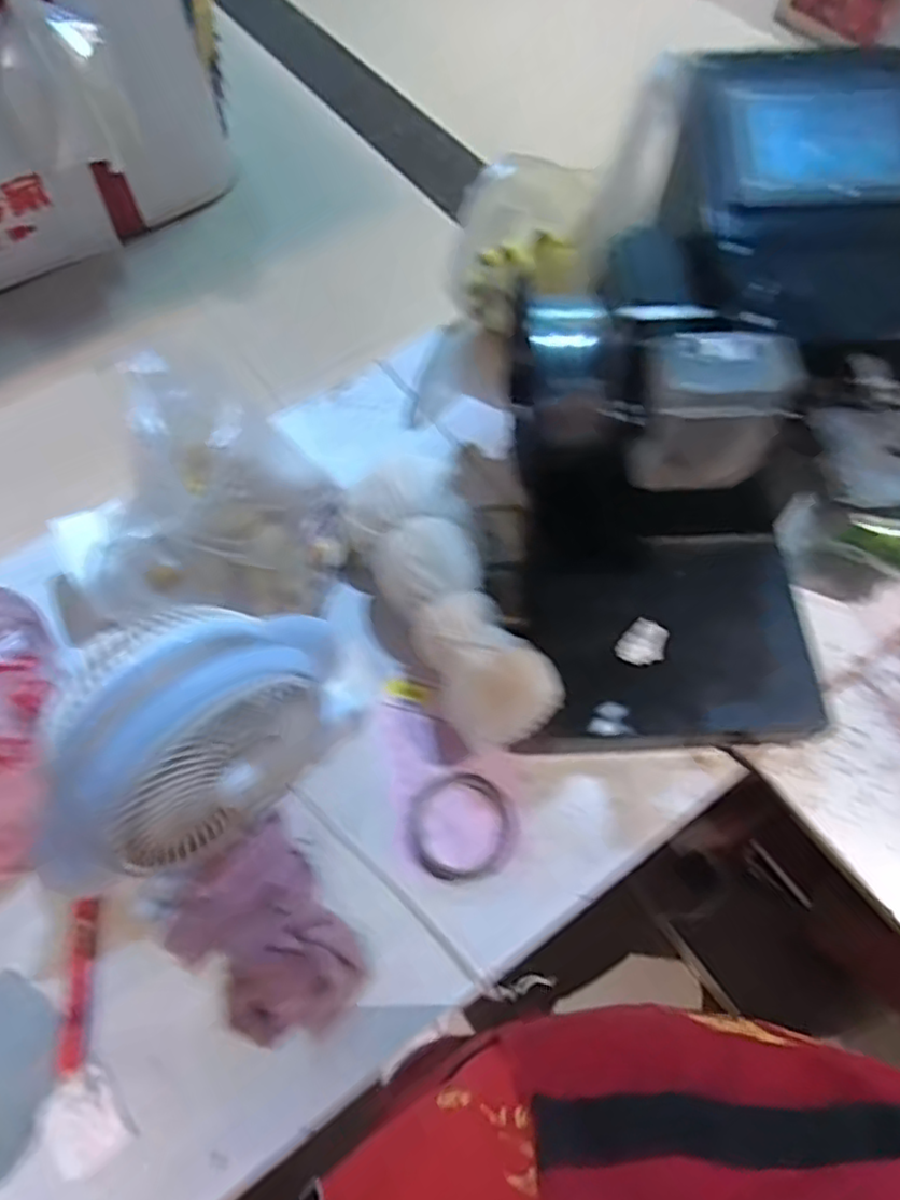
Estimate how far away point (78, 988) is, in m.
0.584
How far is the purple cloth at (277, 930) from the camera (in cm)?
58.5
